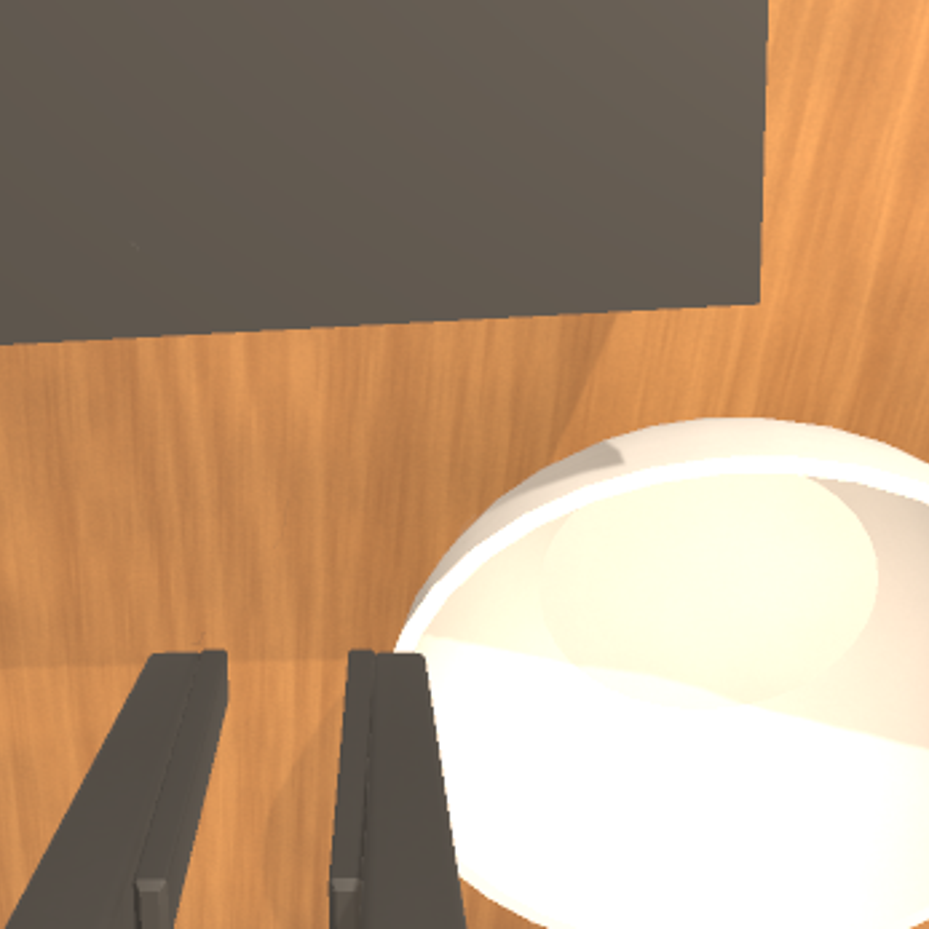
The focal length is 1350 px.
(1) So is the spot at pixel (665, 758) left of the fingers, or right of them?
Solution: Right.
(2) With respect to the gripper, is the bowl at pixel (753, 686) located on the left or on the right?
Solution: Right.
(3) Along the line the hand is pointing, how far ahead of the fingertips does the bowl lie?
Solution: About 13.3 cm.
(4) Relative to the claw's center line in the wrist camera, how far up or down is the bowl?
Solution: 8.0 cm down.
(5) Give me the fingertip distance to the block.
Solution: About 7.0 cm.
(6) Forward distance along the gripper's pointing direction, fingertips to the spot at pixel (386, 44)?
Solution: About 4.9 cm.
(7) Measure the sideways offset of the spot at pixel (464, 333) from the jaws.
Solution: 1.9 cm to the right.
